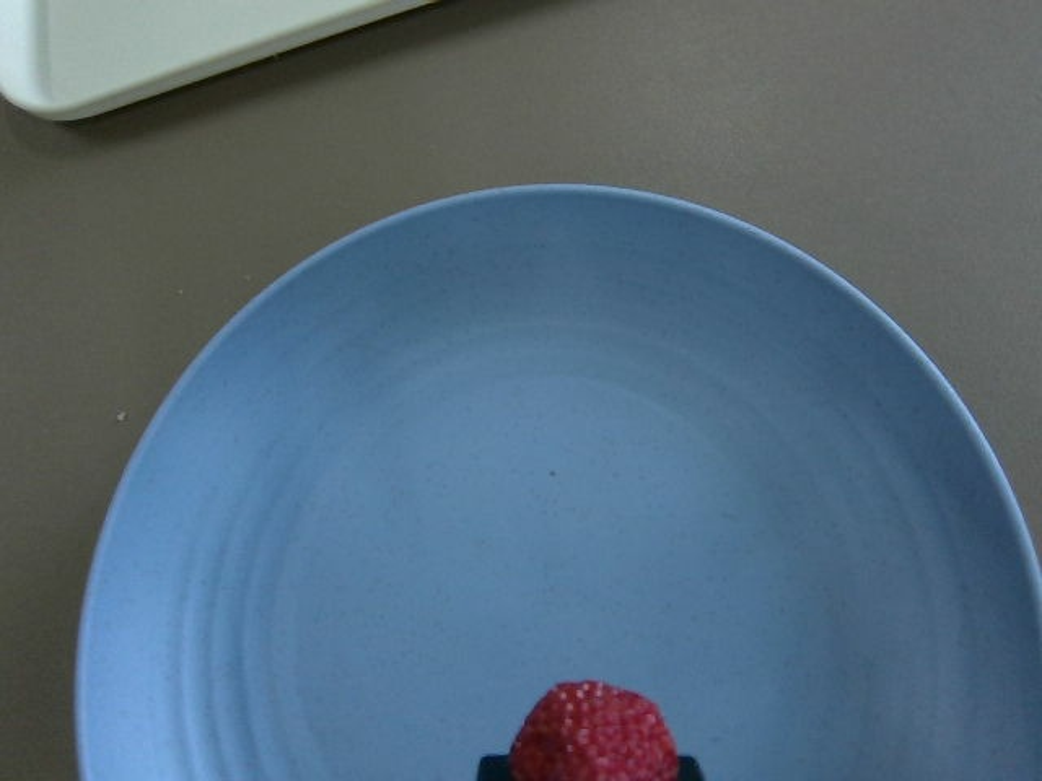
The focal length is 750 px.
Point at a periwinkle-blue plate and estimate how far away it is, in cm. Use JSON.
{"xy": [538, 438], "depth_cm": 21.4}
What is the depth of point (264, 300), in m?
0.208
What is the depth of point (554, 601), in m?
0.201
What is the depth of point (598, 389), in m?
0.215
